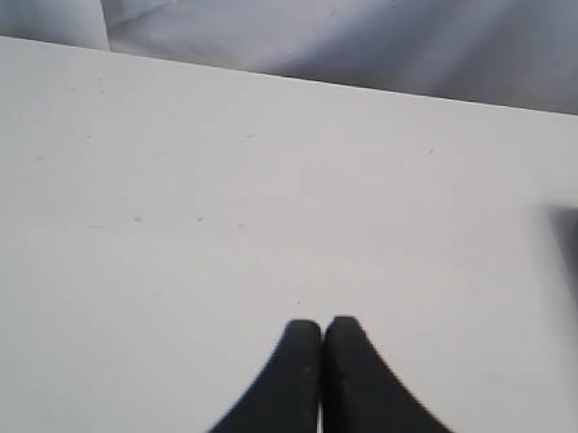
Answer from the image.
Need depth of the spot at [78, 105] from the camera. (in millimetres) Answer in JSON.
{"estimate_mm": 596}

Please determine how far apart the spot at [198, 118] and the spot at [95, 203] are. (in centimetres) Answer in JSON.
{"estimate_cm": 15.9}

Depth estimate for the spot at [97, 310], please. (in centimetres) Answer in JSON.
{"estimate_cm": 37.8}

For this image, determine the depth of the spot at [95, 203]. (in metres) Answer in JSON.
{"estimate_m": 0.467}

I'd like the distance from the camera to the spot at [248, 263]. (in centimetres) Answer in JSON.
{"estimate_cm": 42.2}

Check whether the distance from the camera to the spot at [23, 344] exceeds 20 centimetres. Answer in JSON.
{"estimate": true}

